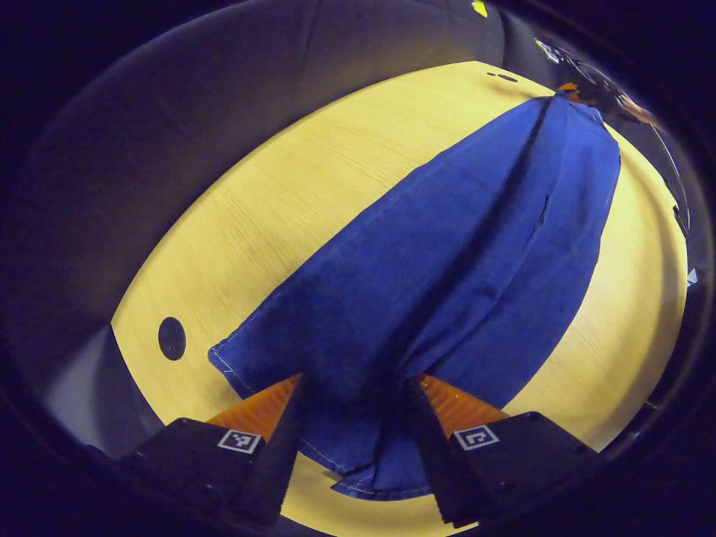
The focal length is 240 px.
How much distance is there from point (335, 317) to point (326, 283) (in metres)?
0.026

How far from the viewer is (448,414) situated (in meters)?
0.078

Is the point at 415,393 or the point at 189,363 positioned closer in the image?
the point at 415,393

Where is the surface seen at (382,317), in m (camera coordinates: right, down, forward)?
(0.015, 0.034, 0.142)

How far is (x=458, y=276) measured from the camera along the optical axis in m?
0.141

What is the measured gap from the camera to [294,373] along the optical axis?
0.450 ft

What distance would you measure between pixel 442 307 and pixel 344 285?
63 millimetres

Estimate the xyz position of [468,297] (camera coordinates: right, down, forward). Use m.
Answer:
(0.069, 0.020, 0.136)

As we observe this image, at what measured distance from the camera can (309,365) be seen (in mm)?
137

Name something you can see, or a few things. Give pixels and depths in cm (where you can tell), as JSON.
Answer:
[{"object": "yellow table", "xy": [265, 216]}, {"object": "jeans", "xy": [444, 253], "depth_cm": 14.8}, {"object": "cuffs", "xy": [355, 447], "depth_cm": 11.2}]

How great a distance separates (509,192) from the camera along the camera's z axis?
0.498 ft

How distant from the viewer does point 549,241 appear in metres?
0.139

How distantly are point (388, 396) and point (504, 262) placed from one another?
122 millimetres

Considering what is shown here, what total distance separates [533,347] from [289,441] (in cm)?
15.8

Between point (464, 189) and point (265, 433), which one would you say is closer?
point (265, 433)

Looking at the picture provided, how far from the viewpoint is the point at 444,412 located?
0.080 metres

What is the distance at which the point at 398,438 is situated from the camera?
114 millimetres

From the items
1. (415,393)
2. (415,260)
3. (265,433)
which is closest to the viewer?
(265,433)
